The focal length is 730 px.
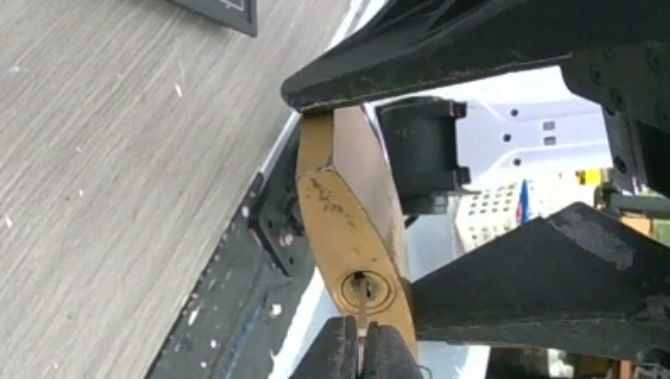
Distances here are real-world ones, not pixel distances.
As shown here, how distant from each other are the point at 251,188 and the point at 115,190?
14.2 cm

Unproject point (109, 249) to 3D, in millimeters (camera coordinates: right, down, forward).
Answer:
(-128, 35, 419)

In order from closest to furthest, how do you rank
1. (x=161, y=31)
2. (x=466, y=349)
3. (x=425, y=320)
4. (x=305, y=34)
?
(x=425, y=320), (x=161, y=31), (x=305, y=34), (x=466, y=349)

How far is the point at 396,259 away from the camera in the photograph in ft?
0.588

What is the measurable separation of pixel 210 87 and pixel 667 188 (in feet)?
1.230

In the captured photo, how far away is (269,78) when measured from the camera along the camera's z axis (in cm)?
59.0

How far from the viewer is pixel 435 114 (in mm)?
536

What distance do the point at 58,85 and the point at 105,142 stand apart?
42 mm

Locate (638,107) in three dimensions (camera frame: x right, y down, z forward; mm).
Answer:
(79, -21, 187)

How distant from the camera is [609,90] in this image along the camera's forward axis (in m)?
0.195

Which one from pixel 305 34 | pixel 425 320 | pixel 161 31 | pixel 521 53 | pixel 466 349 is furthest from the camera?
pixel 466 349

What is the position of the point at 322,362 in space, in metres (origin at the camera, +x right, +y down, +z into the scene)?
(-0.002, 0.027, 0.112)

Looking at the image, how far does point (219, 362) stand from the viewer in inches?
19.54

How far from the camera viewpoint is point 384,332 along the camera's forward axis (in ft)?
0.416

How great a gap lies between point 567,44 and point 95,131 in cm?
32.6

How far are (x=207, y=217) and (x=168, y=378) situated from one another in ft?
0.365

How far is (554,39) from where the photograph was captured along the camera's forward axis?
14.7 centimetres

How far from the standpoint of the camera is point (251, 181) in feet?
1.820

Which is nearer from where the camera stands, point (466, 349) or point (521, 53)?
point (521, 53)

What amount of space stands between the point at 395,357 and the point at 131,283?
34.4 centimetres

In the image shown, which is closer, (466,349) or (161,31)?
(161,31)

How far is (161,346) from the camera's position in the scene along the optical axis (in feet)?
1.478

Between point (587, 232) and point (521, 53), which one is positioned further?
point (587, 232)
